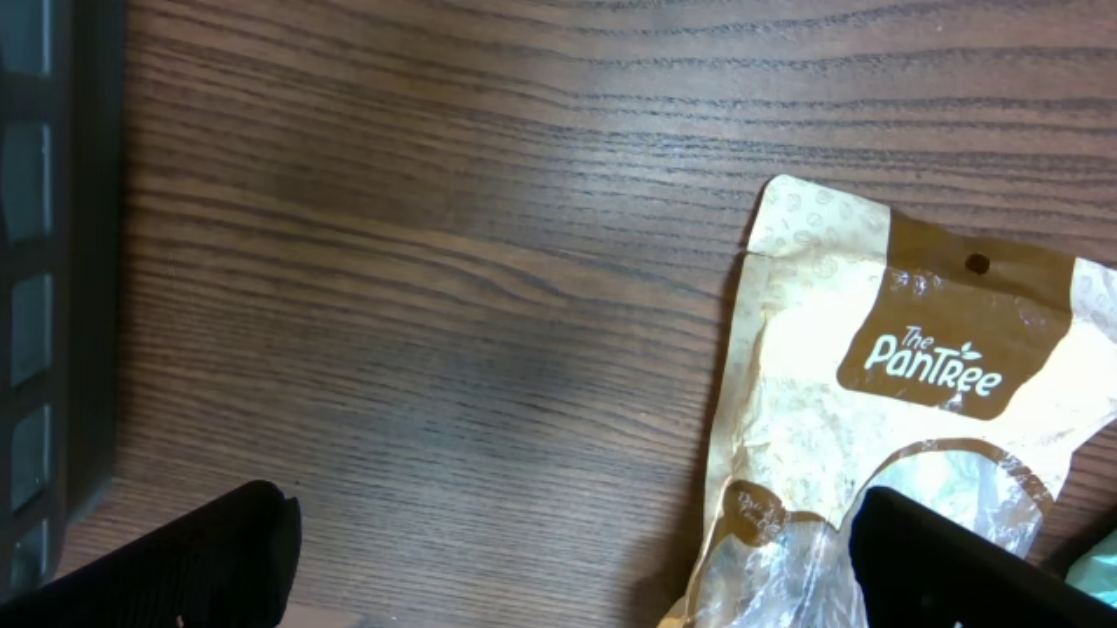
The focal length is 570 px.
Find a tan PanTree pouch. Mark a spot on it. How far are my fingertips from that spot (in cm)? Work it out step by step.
Where the fingertips would meet: at (554, 515), depth ≈ 9.5 cm
Tan PanTree pouch: at (920, 375), depth ≈ 19.6 cm
Ahead = object depth - fingertip depth = 19.6 - 9.5 = 10.1 cm
Right of the fingertips ≈ 12.7 cm
Down from the fingertips ≈ -1.3 cm
Straight-line distance = √(ahead² + right² + down²) = √(10.1² + 12.7² + (-1.3)²) = 16.3 cm
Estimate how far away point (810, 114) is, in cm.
18.3
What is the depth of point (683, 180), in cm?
18.7
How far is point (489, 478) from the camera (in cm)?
21.5
